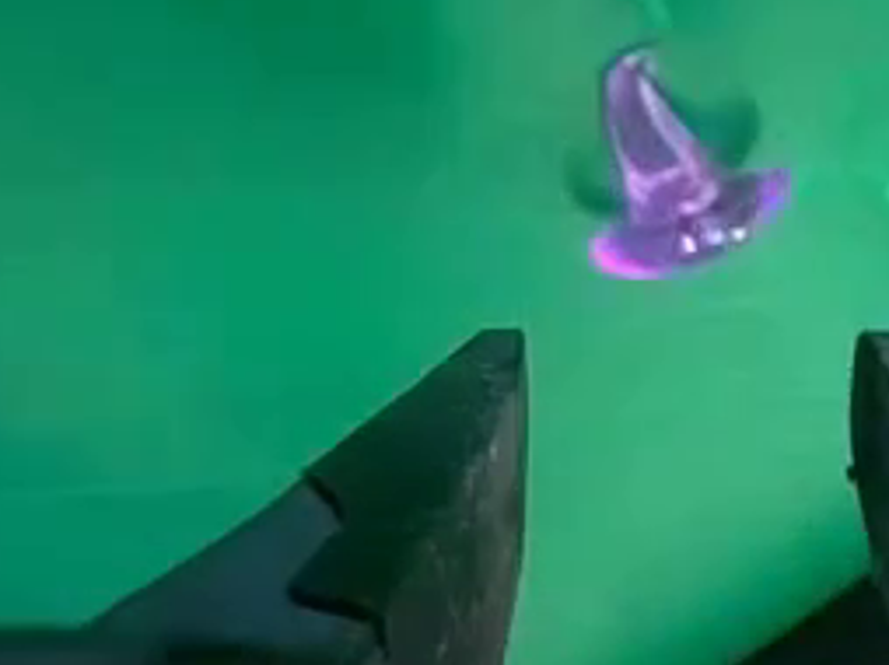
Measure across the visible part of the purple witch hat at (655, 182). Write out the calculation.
Real size ≈ 2.0 cm
Opposite edges: (591, 256), (695, 137)
Apparent size = sqrt((695 - 591)^2 + (256 - 137)^2) = 158 px
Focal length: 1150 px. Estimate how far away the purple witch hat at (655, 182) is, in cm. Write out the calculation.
Depth = focal length * real size / apparent size = 1150 * 2.0 / 158 = 14.6 cm
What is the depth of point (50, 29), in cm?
10.9
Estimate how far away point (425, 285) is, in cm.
14.0
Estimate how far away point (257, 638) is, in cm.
5.7
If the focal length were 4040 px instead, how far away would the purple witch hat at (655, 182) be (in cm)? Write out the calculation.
Depth = focal length * real size / apparent size = 4040 * 2.0 / 158 = 51.1 cm
